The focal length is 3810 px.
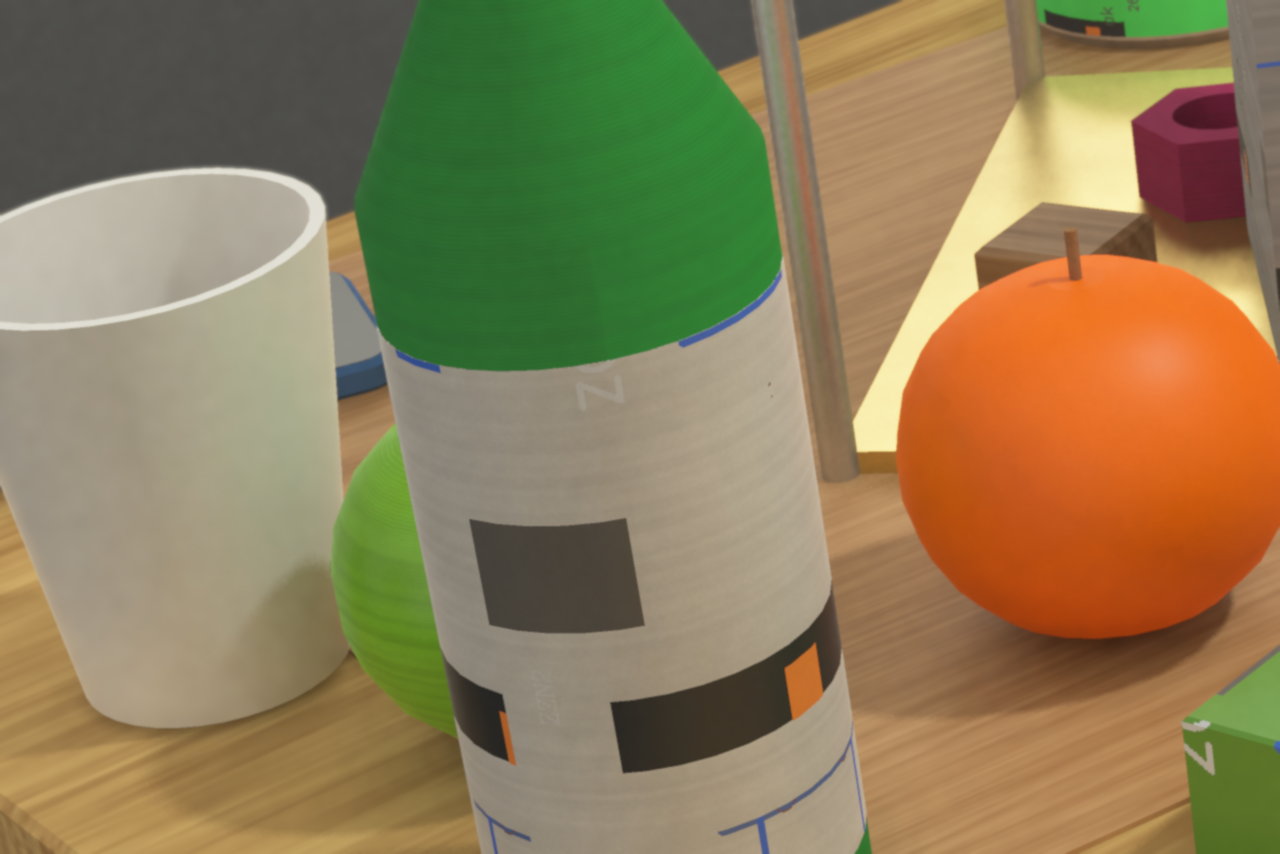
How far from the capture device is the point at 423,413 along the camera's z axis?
2.023ft

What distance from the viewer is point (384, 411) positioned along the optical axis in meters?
0.903

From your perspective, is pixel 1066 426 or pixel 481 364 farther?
pixel 1066 426

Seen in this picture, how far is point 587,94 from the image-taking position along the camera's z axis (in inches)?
23.34

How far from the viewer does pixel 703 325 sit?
0.604 m

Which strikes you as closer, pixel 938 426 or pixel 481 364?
pixel 481 364

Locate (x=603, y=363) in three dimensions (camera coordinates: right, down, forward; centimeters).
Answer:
(-0.6, -1.0, 59.9)

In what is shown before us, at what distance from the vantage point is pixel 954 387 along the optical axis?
72.1 centimetres

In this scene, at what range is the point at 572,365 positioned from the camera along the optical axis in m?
0.599

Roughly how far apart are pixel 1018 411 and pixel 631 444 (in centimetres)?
12.7

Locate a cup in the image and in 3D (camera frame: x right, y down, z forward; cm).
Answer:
(176, 437), at (-9.0, 0.2, 73.7)

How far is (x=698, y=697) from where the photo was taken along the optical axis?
625 millimetres

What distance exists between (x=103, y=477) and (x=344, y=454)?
0.147 metres

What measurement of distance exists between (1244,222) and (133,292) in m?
0.276

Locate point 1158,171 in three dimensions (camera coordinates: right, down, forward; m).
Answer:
(0.125, -0.062, 0.922)

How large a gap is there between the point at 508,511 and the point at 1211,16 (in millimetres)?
477

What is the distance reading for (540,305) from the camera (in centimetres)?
59.5
